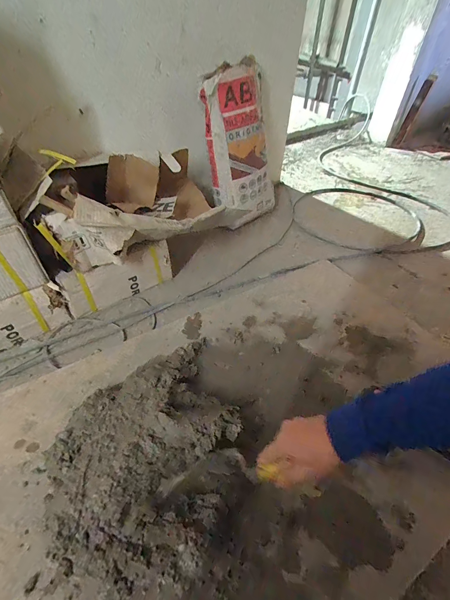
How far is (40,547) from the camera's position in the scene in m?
0.460

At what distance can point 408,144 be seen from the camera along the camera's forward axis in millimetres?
1957

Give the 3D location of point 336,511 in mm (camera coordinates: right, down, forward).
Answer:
(186, 354, 501)

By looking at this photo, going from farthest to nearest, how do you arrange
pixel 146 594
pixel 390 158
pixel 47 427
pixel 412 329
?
pixel 390 158 > pixel 412 329 > pixel 47 427 > pixel 146 594

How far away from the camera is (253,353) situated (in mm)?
731

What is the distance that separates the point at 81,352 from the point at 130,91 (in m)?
0.753

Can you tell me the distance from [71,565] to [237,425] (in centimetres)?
30.8

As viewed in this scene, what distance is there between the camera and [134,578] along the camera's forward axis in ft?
1.399

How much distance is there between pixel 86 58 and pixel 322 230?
0.954 metres

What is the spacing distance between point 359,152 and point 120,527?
85.04 inches

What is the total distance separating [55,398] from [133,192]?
2.003 ft

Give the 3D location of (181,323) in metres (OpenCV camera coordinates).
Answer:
(-0.117, 0.062, 0.803)

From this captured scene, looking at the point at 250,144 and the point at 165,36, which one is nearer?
the point at 165,36

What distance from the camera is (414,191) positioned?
1.541 meters

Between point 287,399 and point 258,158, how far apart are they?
0.855 metres

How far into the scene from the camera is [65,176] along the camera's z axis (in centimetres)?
80.4

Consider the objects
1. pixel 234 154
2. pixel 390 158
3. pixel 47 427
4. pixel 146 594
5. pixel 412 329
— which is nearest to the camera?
pixel 146 594

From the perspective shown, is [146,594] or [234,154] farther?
[234,154]

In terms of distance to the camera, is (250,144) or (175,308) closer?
(175,308)

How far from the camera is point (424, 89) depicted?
5.154 feet

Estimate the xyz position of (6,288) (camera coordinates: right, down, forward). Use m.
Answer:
(-0.490, -0.025, 0.672)

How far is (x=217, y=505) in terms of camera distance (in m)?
0.479

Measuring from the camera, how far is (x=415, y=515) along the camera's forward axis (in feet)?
1.670
